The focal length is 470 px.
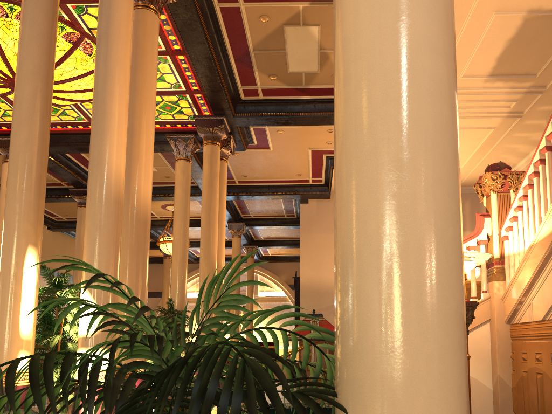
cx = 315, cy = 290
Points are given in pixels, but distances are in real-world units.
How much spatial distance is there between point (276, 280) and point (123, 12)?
21.6 meters

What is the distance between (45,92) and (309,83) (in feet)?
17.6

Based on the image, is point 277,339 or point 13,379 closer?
point 13,379

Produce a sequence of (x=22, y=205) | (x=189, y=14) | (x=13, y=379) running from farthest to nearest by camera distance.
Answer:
(x=189, y=14) > (x=22, y=205) > (x=13, y=379)

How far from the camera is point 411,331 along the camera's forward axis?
1112 millimetres

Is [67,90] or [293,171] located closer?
[67,90]

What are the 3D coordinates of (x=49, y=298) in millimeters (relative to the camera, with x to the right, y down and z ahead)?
(-2951, 94, 5250)

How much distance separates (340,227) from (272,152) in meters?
11.7

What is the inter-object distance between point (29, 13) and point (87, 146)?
6.65m

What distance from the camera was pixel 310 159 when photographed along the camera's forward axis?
12721 millimetres

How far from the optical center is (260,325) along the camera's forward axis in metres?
26.4

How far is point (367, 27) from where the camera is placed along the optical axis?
4.05 feet

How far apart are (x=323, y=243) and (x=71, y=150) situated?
7.75m

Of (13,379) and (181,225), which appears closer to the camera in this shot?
(13,379)

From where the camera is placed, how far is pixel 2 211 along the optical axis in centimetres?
1046

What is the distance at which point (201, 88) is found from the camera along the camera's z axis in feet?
29.9

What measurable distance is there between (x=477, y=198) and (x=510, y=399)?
11.6 metres

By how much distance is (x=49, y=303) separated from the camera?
1349mm

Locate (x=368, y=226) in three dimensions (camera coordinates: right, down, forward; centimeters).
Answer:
(14, -16, 117)

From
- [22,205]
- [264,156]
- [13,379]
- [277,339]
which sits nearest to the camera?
[13,379]

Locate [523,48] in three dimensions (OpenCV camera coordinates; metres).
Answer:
(3.68, -4.29, 8.31)

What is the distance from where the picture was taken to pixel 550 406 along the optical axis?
4425 mm

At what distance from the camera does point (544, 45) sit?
8228mm
